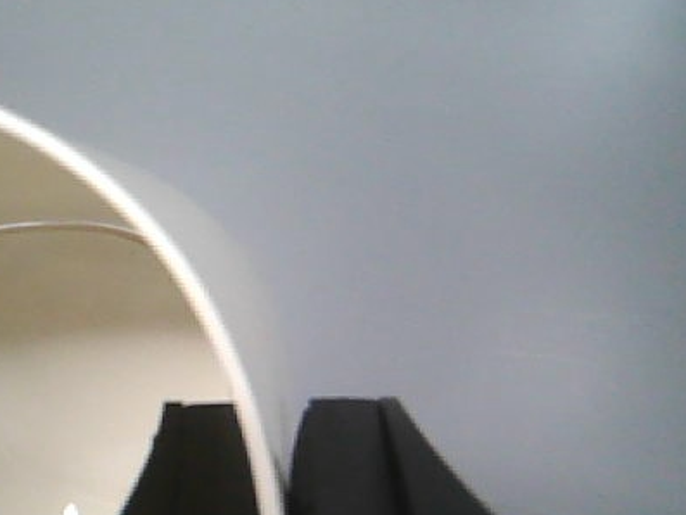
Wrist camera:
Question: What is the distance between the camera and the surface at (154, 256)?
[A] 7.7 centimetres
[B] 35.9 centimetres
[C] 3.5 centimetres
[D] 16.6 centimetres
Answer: [D] 16.6 centimetres

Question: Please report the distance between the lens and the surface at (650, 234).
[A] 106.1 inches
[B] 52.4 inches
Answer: [B] 52.4 inches

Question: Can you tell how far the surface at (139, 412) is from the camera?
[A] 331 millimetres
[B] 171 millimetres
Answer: [B] 171 millimetres

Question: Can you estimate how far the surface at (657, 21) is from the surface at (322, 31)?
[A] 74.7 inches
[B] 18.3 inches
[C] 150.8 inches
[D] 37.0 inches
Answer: [D] 37.0 inches

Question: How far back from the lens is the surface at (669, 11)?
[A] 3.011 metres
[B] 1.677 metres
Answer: [B] 1.677 metres

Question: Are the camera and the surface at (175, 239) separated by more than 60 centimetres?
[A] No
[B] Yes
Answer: [A] No

